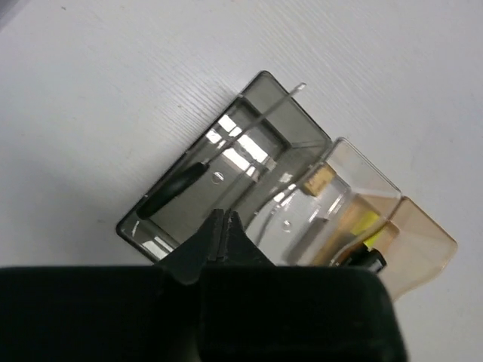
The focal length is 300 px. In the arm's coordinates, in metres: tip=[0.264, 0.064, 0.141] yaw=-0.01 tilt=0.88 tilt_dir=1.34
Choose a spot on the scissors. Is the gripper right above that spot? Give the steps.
Scissors: at (224, 148)
Going straight down, the gripper lands at: (195, 196)
Offset right in the image: about 0.029 m
Offset up in the image: about 0.046 m
Image right, in the arm's axes = (cos(yaw), sin(yaw)) = (cos(-0.01), sin(-0.01)) = (1.000, -0.010)
Image up, in the arm's axes = (-sin(yaw), cos(yaw)) = (0.010, 1.000)
Move = offset right * image right + offset up * image up = 0.029 * (1.000, -0.010) + 0.046 * (0.010, 1.000) = (0.029, 0.046) m
Target = tip + move = (0.264, 0.064) + (0.029, 0.046) = (0.293, 0.110) m
Length of the move = sqrt(0.029^2 + 0.046^2) = 0.054 m
Lined up (within 0.02 m)? 0.054 >= 0.02, so no
